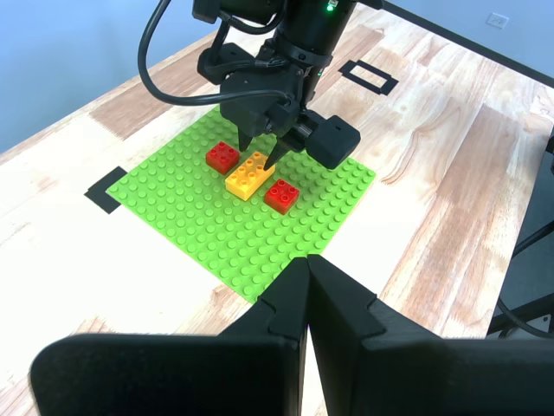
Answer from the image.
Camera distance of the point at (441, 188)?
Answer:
0.485 metres
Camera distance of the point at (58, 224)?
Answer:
0.386 metres
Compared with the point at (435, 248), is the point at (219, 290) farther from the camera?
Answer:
No
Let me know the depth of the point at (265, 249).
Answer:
0.396 metres
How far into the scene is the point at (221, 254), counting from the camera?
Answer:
0.386 metres
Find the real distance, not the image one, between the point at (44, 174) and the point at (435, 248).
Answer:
0.499 metres
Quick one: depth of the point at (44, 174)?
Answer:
0.420 metres
